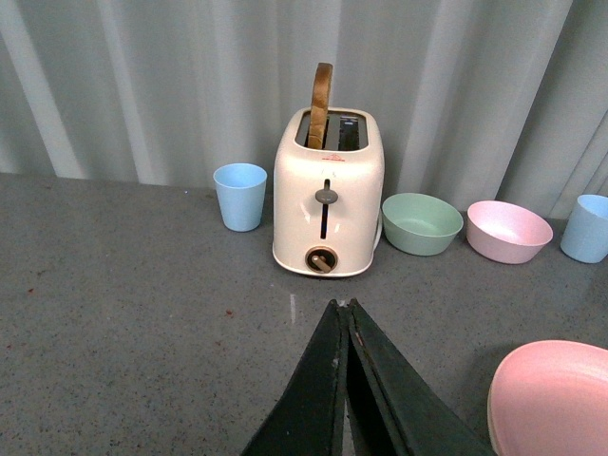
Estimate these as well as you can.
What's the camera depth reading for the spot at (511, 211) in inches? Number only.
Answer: 24.0
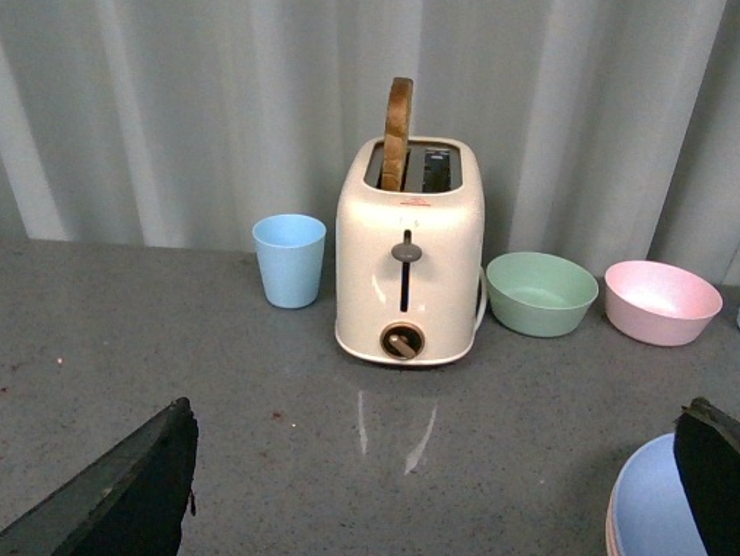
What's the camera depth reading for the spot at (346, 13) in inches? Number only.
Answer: 24.7
